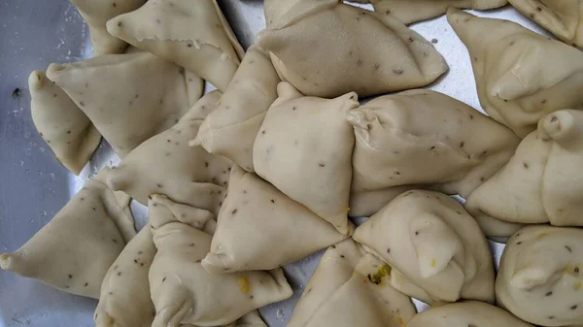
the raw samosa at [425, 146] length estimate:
8.5 cm
